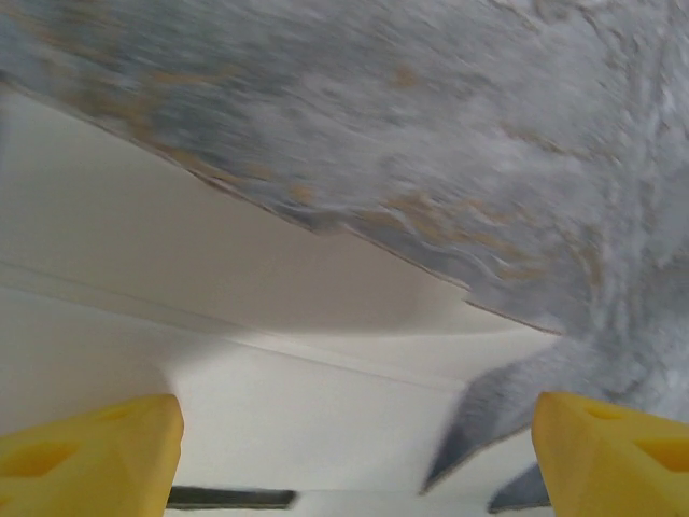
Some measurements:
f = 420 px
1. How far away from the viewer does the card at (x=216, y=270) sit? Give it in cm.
Estimated at 10.1 centimetres.
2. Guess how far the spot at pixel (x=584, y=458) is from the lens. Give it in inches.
2.9 inches, roughly.
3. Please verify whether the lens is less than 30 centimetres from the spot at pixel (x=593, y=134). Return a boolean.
True
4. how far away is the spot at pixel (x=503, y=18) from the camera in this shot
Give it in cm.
The spot at pixel (x=503, y=18) sits about 14.3 centimetres away.
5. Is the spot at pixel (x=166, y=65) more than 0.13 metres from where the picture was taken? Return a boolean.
False
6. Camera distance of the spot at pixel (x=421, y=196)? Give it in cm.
Approximately 13.5 centimetres.
